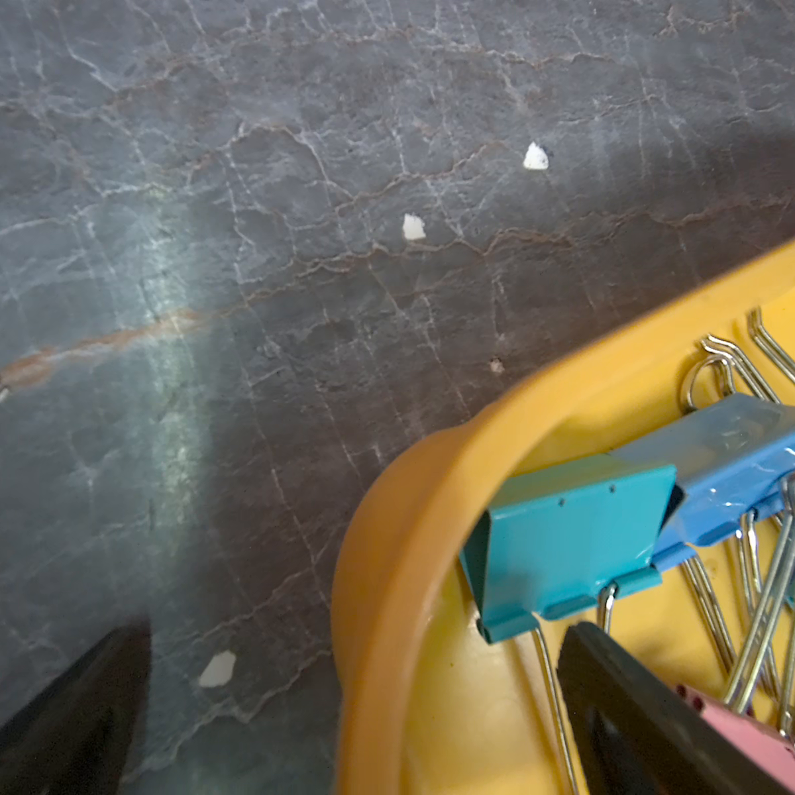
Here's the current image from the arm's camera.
Query: Which direction, right or left, would a robot push the blue clip at [566, 528] to get it to the pink clip at [756, 738]?
Result: Right
Query: Which is it in the photo: is the pink clip at [756, 738] up or down from the blue clip at [566, 528]?
Result: Down
Query: Based on the image, is the blue clip at [566, 528] more than 2cm across?
Result: Yes
